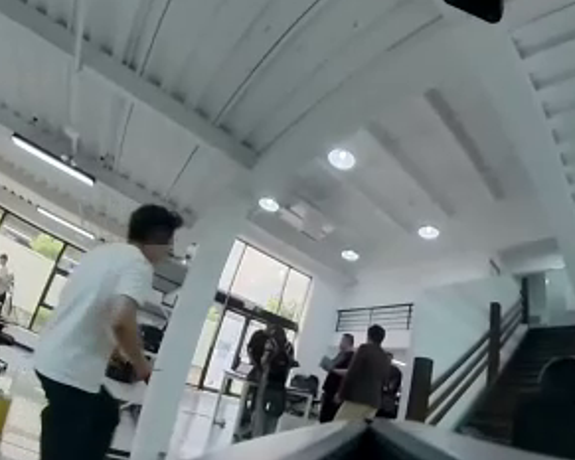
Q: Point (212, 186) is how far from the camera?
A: 3384 mm
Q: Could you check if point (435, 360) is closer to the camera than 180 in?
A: Yep
